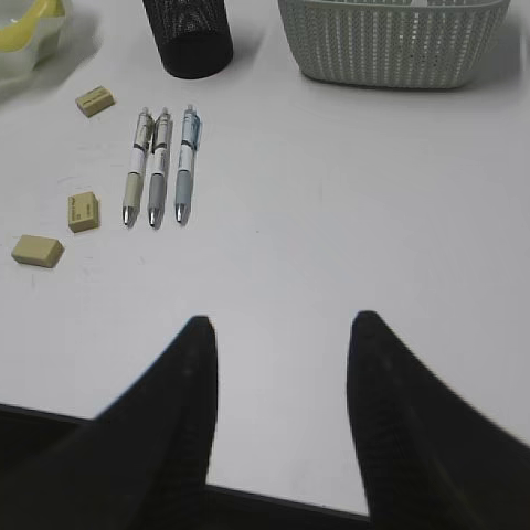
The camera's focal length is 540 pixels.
How much jaw opening does one of the erasers require? In millimeters, please.
23
